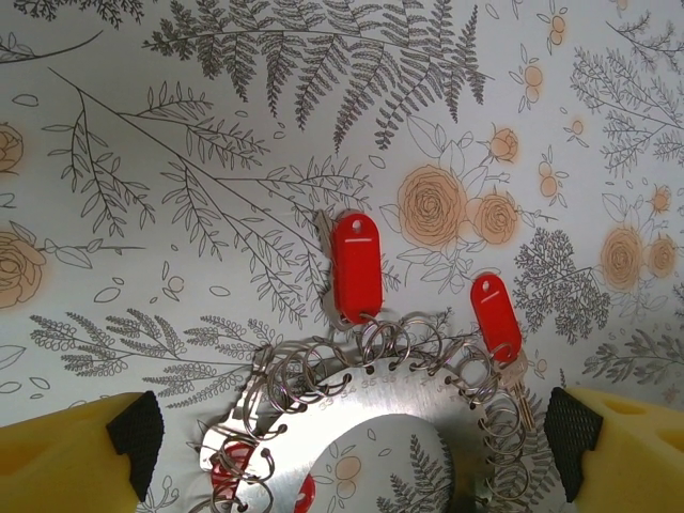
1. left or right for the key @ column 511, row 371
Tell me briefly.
From what I can see, right.
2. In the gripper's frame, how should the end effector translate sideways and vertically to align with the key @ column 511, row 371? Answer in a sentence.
Go 3.5 inches right and 3.3 inches down.
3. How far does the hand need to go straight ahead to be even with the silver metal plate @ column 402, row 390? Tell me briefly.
Roughly 3.2 inches.
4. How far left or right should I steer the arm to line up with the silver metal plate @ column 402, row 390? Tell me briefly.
1.0 inches right, approximately.
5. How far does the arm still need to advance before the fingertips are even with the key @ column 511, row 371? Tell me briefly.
Something like 4.2 inches.
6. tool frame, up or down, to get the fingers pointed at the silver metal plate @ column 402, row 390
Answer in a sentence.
Move the gripper down.
